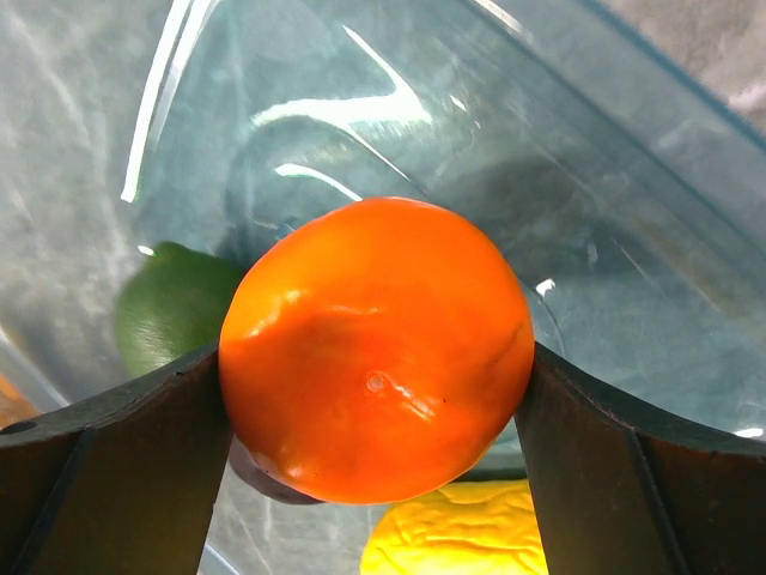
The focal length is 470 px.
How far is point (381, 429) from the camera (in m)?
0.106
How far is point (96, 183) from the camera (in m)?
0.269
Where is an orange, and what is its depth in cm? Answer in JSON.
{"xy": [376, 352], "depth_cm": 10.3}
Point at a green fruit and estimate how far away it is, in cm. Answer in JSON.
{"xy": [171, 308], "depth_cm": 19.5}
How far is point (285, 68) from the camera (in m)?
0.194
